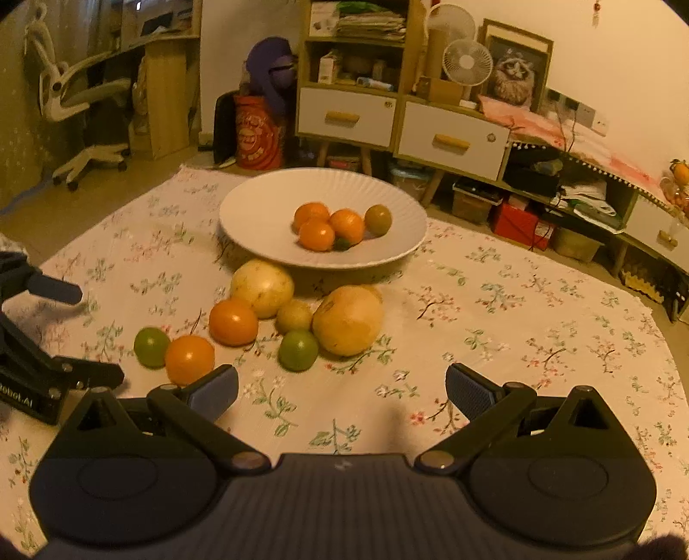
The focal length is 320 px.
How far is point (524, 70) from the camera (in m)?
0.856
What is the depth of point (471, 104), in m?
0.932
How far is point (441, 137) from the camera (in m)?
0.954
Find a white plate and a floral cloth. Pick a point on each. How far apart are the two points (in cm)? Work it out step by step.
White plate: at (257, 213), depth ≈ 32.9 cm
Floral cloth: at (477, 300), depth ≈ 28.3 cm
Gap across the image ≈ 23.7 cm
Depth gap = 32.9 - 28.3 = 4.6 cm
Distance = √(gap across the image² + depth gap²) = √(23.7² + 4.6²) = 24.1 cm
